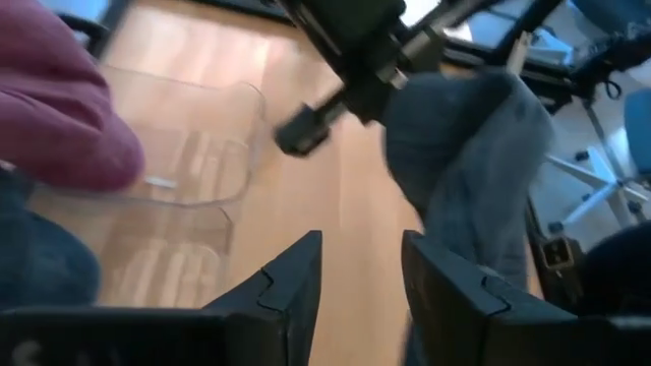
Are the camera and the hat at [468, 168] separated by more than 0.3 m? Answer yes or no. No.
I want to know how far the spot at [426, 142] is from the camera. Along the camera's viewing axis, the spot at [426, 142] is 0.159 m out.
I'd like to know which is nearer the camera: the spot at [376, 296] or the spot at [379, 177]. Checking the spot at [376, 296] against the spot at [379, 177], the one with less depth is the spot at [376, 296].
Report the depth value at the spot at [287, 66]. The z-distance from the camera to the spot at [287, 66] is 0.598 m.
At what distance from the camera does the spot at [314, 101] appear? Along the camera's viewing axis, the spot at [314, 101] is 0.576 m out.
